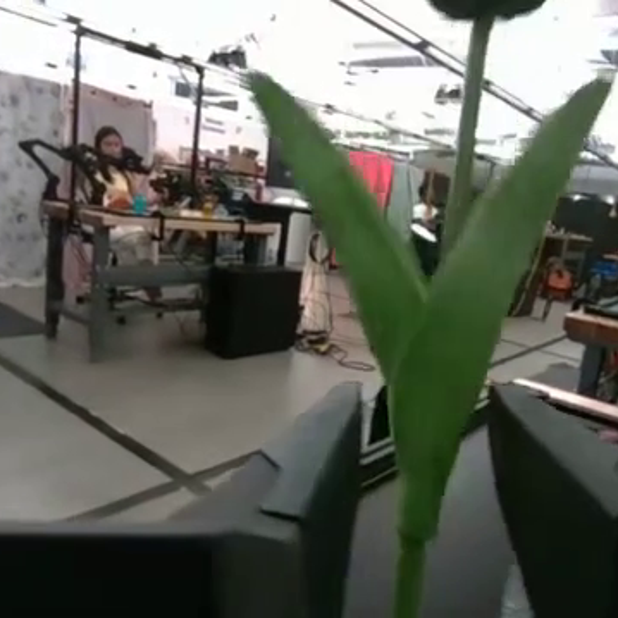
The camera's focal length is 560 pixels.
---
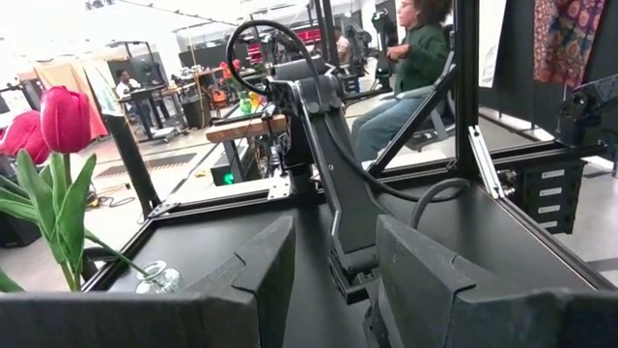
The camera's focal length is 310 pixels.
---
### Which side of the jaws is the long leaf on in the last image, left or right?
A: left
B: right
A

